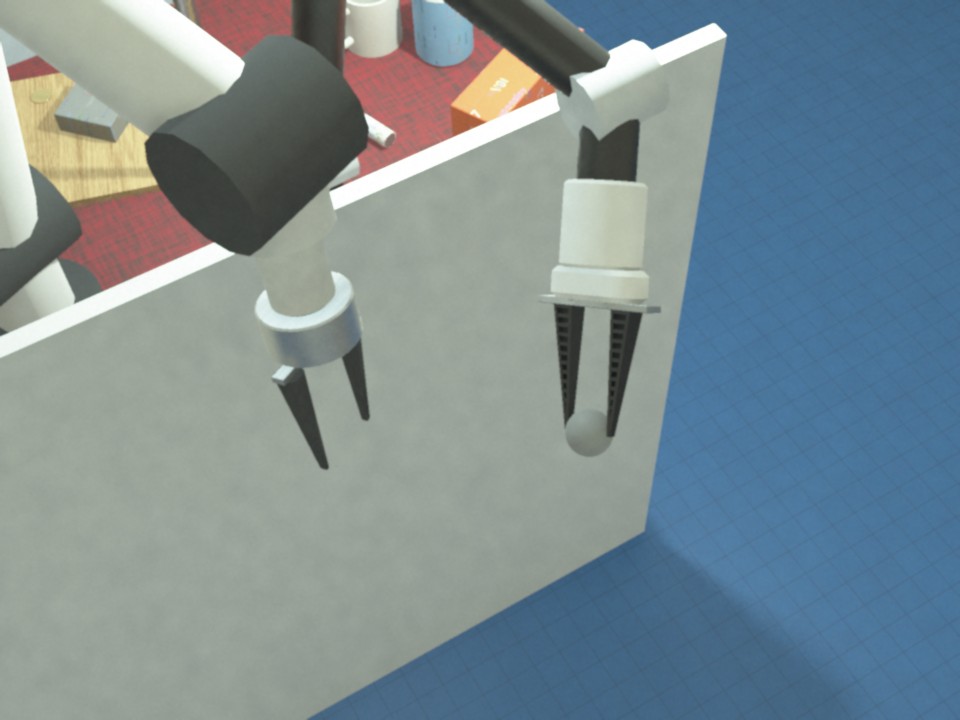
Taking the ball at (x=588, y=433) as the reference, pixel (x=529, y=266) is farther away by 31cm.
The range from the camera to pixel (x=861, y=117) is 262cm.
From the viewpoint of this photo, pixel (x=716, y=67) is 129cm away.
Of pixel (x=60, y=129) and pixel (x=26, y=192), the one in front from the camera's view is pixel (x=26, y=192).
